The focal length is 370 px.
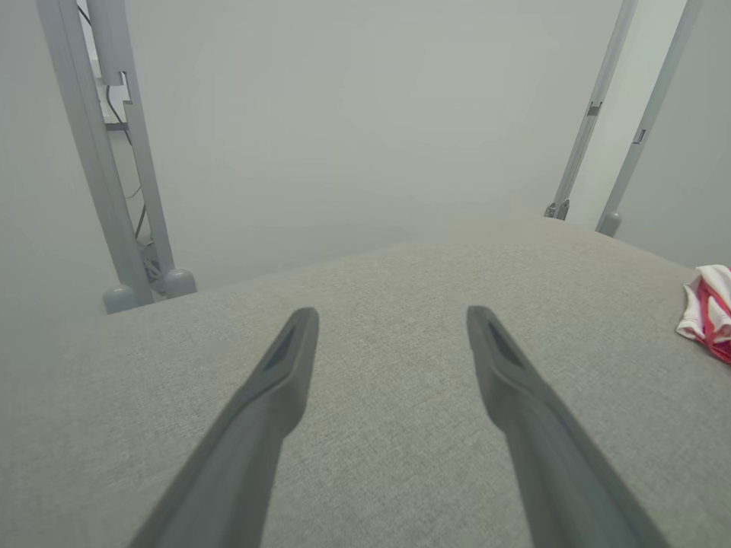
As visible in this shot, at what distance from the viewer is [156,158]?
1.653 feet

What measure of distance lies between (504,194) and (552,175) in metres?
0.190

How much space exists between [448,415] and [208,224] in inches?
19.31

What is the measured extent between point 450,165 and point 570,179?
45.6cm

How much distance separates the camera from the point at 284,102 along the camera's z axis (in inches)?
21.70

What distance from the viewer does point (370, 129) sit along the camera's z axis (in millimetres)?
641

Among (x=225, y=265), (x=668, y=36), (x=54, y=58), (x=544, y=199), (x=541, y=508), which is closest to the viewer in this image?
(x=541, y=508)

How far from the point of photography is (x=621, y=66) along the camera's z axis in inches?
33.81

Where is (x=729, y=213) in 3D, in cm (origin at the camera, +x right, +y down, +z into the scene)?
(78.4, -13.4, 72.0)

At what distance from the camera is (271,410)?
0.248ft

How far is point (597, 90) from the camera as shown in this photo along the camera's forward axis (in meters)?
0.896

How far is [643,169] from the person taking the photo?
2.824 ft

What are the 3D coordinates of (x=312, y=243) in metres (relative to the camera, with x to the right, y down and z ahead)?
(-0.095, -0.054, 0.694)

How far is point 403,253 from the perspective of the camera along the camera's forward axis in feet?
1.380

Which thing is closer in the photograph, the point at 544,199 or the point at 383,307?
the point at 383,307

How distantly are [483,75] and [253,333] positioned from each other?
0.681 meters

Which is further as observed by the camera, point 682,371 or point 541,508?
point 682,371

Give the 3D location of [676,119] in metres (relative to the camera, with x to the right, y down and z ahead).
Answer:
(0.703, -0.355, 0.780)

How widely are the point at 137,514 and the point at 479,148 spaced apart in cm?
81.5

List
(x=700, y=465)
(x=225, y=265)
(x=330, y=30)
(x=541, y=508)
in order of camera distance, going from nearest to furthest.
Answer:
(x=541, y=508), (x=700, y=465), (x=330, y=30), (x=225, y=265)

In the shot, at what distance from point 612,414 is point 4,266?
63.7 centimetres

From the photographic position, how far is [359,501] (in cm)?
16.7

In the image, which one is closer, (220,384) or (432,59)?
(220,384)
